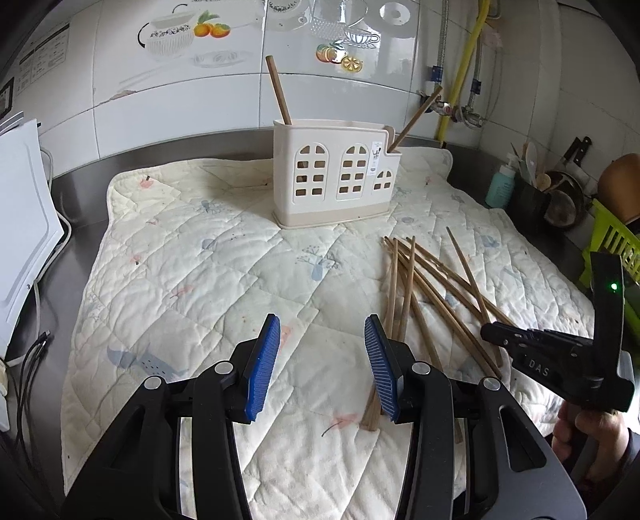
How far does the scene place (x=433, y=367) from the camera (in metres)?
0.074

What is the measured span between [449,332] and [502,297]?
4.72 inches

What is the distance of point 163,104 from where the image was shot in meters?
0.300

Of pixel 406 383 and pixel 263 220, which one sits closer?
pixel 406 383

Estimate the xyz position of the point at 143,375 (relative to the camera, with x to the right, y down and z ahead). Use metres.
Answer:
(-0.150, 0.098, 0.148)

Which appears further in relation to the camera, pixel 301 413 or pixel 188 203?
pixel 188 203

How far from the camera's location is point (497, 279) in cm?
28.9

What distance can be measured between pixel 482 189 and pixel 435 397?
0.773 metres

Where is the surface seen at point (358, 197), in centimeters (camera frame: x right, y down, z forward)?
(5.2, -9.0, 35.5)

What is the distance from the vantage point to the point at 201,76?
298 millimetres

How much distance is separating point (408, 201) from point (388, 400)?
1.459 feet

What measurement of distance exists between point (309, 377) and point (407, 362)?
118mm

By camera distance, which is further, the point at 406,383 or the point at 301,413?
the point at 301,413

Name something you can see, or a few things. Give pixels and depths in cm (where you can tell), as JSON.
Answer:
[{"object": "teal bottle", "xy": [500, 186], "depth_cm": 49.9}, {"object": "cream utensil holder", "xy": [334, 174], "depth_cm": 31.3}, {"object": "quilted mat", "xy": [192, 256], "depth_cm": 27.3}, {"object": "green rack", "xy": [612, 240]}, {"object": "white appliance", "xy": [20, 224]}]

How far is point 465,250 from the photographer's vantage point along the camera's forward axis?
1.115 ft

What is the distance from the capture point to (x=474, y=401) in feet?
0.197

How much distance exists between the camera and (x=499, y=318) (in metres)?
0.233

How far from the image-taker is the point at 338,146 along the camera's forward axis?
288 mm
